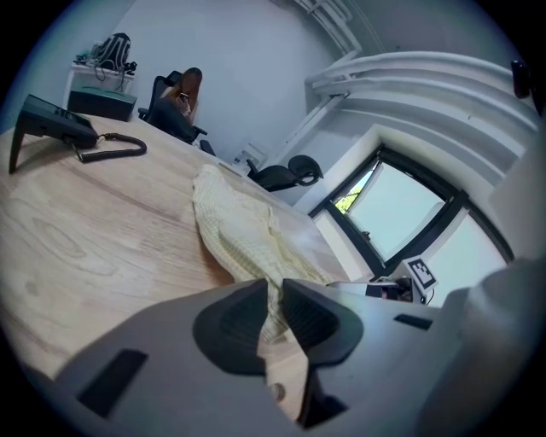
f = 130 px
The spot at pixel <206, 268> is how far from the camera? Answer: 7.1 inches
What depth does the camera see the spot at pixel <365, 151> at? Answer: 39.2 inches
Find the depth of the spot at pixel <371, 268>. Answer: 31.4 inches
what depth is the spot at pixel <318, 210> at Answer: 52.3 inches
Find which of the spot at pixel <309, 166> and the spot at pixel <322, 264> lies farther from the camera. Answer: the spot at pixel <309, 166>
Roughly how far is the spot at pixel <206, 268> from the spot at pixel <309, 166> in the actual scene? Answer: 27.4 inches
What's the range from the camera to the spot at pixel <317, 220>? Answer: 53.4 inches
